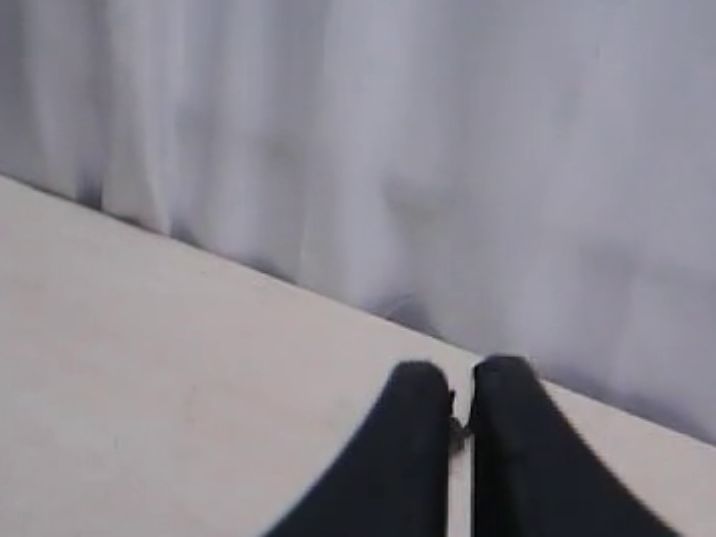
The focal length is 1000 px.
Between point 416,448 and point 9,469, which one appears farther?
point 9,469

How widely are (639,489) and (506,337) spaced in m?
0.158

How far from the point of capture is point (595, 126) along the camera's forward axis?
65.1 cm

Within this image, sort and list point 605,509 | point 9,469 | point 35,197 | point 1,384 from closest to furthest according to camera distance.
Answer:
point 605,509
point 9,469
point 1,384
point 35,197

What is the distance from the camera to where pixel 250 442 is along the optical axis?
2.177 feet

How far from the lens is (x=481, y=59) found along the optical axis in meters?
0.669

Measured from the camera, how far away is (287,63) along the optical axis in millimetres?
746

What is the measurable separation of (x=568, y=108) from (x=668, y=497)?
0.263 m

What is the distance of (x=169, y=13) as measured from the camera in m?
0.780

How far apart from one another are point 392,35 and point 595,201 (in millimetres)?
183

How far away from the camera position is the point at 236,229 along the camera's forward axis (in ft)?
2.781

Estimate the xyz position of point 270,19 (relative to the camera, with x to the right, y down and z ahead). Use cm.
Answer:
(-6.5, -18.5, 73.5)

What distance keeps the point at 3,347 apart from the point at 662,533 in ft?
2.311

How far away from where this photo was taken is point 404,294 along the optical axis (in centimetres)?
79.4

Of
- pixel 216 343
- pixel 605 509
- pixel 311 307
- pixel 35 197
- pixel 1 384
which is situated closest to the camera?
pixel 605 509

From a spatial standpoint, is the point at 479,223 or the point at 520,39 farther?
the point at 479,223

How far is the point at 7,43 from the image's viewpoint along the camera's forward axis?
2.905 feet

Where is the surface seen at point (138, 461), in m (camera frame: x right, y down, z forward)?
(-0.134, 0.118, 0.641)

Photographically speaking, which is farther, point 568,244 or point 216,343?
point 216,343

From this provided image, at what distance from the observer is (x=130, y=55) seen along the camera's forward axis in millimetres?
800

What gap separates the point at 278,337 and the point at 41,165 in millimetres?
313

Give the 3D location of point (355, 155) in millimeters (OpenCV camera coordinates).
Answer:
(-2, -86, 754)

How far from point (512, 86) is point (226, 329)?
28.4cm
